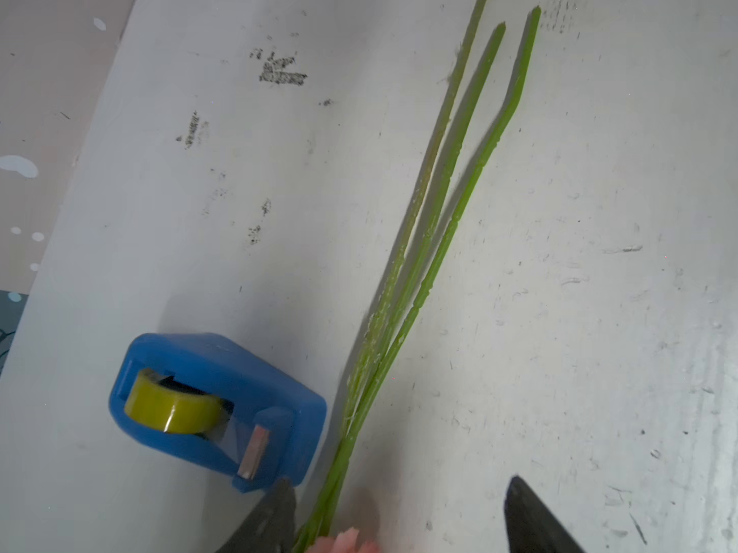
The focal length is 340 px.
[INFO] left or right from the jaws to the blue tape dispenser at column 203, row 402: left
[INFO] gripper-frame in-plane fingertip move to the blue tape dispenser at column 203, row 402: left by 10 centimeters, then down by 4 centimeters
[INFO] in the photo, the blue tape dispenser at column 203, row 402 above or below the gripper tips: above
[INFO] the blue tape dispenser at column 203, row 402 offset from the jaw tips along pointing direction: 8 centimeters
